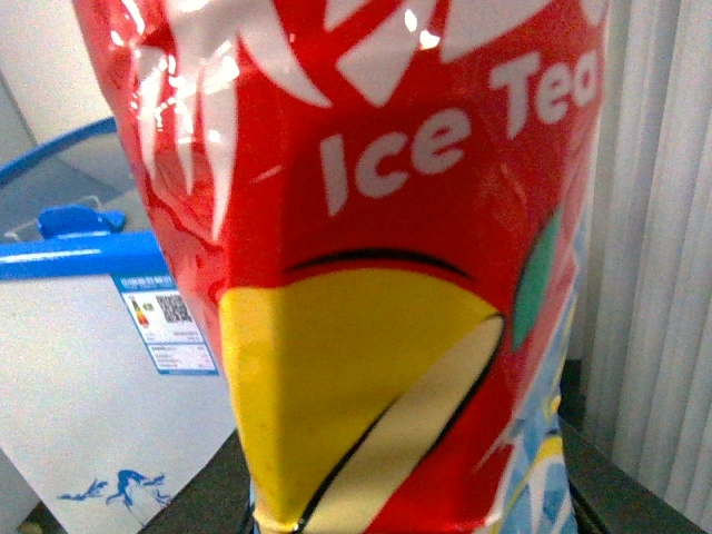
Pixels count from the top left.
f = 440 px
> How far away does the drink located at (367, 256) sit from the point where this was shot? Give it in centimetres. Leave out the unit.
5.4
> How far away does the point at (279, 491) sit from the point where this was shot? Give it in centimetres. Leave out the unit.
6.2
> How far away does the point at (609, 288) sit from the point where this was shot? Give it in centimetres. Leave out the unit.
65.0
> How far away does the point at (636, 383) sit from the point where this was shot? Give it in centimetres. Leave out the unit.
63.1
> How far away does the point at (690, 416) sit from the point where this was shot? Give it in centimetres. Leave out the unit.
53.0
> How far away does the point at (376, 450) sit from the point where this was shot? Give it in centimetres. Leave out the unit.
6.0
